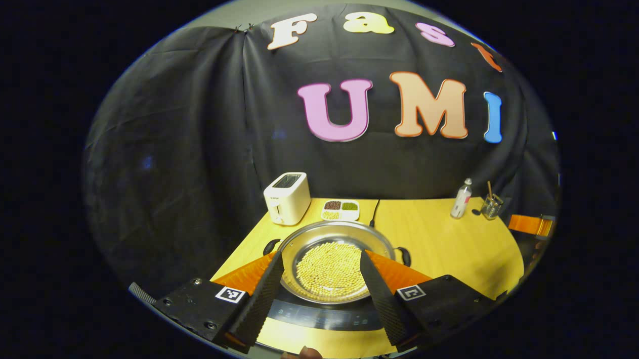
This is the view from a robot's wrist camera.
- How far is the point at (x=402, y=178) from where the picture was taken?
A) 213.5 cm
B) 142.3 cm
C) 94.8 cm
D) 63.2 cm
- D
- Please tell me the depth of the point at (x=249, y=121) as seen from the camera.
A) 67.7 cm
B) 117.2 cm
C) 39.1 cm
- A
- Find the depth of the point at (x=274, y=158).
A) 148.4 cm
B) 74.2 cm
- B
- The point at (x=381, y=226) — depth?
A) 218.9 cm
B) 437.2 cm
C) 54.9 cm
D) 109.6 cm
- C
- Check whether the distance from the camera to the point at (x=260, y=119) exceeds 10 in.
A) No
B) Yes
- B
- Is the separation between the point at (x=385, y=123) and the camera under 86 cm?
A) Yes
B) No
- A
